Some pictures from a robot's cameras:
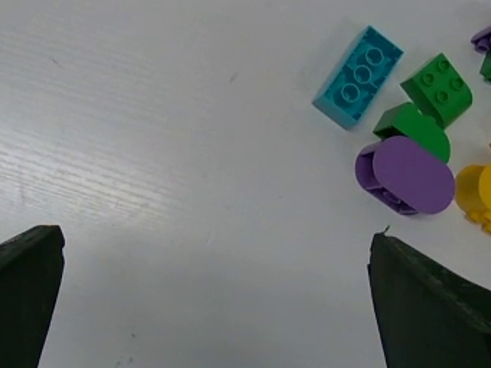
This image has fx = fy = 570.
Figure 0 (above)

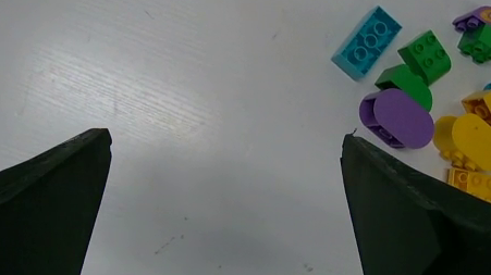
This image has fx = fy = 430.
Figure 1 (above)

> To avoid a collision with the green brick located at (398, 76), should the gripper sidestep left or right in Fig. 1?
left
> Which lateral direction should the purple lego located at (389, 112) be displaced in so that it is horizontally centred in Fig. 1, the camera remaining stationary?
left
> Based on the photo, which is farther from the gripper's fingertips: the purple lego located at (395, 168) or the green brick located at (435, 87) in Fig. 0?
the green brick
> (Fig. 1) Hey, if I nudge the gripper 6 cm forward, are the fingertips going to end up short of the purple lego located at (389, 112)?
yes
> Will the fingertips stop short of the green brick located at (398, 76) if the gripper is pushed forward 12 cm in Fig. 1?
yes
